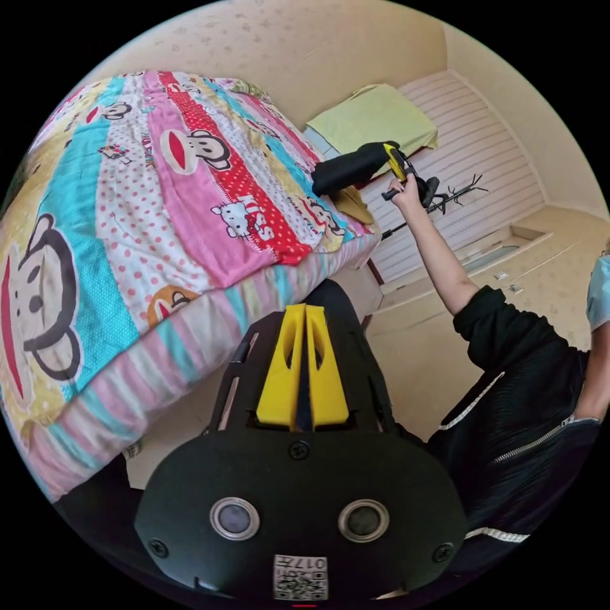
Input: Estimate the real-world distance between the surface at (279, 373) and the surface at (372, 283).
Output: ~265.9 cm.
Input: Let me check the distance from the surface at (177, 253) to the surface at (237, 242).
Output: ~9.4 cm.
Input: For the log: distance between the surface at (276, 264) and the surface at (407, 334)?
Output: ~120.3 cm.
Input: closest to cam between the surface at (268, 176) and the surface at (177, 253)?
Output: The surface at (177, 253).
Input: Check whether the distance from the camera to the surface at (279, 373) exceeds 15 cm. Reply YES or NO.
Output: NO.
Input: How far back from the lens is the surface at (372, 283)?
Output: ~251.2 cm.
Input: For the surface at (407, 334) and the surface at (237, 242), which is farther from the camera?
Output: The surface at (407, 334).
